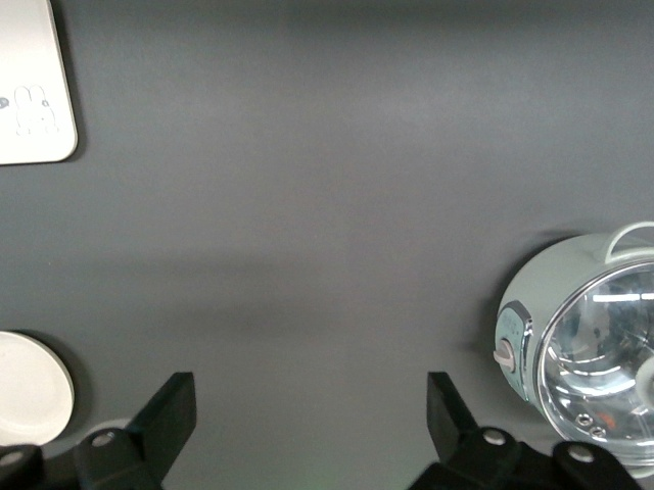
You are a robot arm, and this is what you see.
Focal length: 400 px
Query: need distance the spot at 160,115 to the spot at 36,330
A. 7.6 inches
B. 31.2 inches
C. 15.4 inches
Result: C
Query: How far away does the spot at 160,115 sit from the point where this was shot?
A. 93.7 inches
B. 43.6 inches
C. 20.3 inches
D. 9.4 inches
Result: C
Query: What distance separates the spot at 132,129 from the spot at 562,339?
A. 59.5 inches
B. 24.7 inches
C. 38.3 inches
Result: B
Query: Measure how far the spot at 416,337 and the spot at 425,169 are from each other.
A. 15.7 inches
B. 9.3 inches
Result: B
Query: Does the camera see the spot at 416,337 at a greater distance than the spot at 570,134?
A. Yes
B. No
Result: A
Query: Tell me how far into the scene the spot at 425,169 sits, measured from the camera.
A. 10.1 inches
B. 20.1 inches
Result: B
Query: Pick the nearer of the spot at 36,330 and the spot at 132,129.
A. the spot at 36,330
B. the spot at 132,129
Result: B
